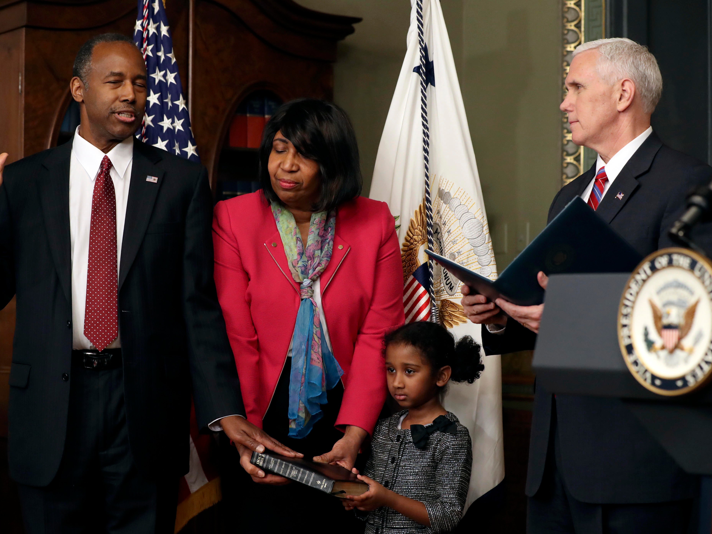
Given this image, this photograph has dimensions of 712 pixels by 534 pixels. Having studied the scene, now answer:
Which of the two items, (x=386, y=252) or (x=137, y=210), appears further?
(x=386, y=252)

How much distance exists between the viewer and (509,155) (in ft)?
12.9

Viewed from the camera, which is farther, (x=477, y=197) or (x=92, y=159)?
(x=477, y=197)

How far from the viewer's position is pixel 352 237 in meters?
2.45

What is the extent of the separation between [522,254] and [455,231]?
5.30 feet

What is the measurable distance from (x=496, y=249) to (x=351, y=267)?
1.73m

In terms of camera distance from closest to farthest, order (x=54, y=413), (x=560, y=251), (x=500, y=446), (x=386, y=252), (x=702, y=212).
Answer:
1. (x=702, y=212)
2. (x=560, y=251)
3. (x=54, y=413)
4. (x=386, y=252)
5. (x=500, y=446)

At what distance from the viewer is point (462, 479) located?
2.41m

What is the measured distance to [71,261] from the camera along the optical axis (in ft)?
6.65

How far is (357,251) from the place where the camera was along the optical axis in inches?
95.9

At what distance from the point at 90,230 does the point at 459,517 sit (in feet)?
4.35

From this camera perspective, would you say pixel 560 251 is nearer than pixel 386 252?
Yes

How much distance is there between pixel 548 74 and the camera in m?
3.75

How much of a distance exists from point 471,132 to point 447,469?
2192 mm

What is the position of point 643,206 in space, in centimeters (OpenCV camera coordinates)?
(64, -14, 180)

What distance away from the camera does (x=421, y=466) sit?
2.44 meters

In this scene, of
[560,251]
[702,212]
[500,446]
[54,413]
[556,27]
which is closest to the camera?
[702,212]

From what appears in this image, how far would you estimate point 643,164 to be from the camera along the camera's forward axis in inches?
73.1

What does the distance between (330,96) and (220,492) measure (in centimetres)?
199

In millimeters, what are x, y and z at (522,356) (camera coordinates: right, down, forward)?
(781, 423, 3799)

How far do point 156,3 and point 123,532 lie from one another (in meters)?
2.04

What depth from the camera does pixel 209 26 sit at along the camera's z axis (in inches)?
138

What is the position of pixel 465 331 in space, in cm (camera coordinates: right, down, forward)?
(42, 25, 312)
